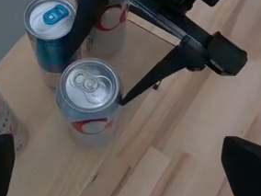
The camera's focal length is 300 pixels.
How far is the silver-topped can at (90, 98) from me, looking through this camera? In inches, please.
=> approx. 10.4in
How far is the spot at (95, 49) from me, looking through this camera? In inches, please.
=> approx. 15.6in
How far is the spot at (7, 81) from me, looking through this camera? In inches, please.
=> approx. 15.1in
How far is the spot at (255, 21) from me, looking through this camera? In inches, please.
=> approx. 25.9in
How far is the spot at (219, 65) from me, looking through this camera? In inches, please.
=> approx. 9.4in
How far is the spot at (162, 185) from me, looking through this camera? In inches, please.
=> approx. 20.0in
